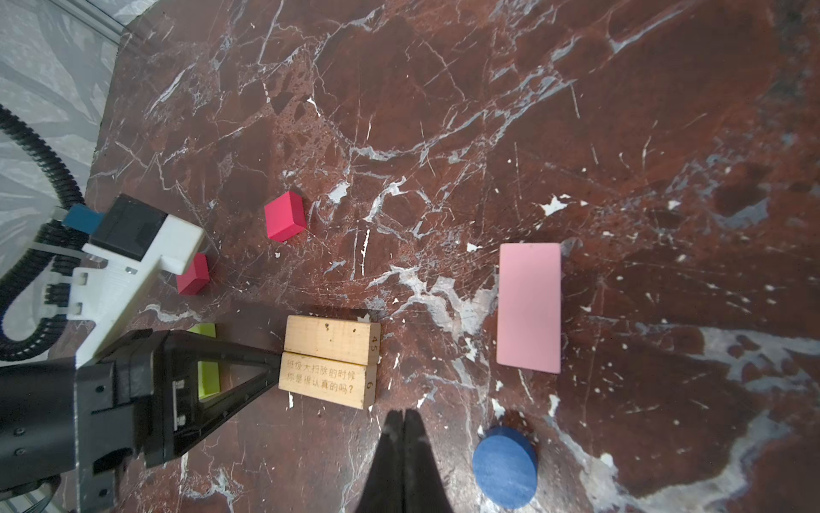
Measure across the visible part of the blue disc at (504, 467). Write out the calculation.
Real size ≈ 3.0 cm
Endpoints: (472, 467), (537, 467)
Size in the image = 537 − 472 = 65 px
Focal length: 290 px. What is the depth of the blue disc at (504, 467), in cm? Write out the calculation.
Distance from the camera = focal length × real size / size in the image = 290 × 3.0 / 65 = 13.4 cm
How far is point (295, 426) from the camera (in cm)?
21.9
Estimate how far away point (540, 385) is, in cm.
15.3
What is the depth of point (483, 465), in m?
0.145
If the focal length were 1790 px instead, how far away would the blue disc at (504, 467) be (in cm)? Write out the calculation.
Distance from the camera = focal length × real size / size in the image = 1790 × 3.0 / 65 = 82.6 cm
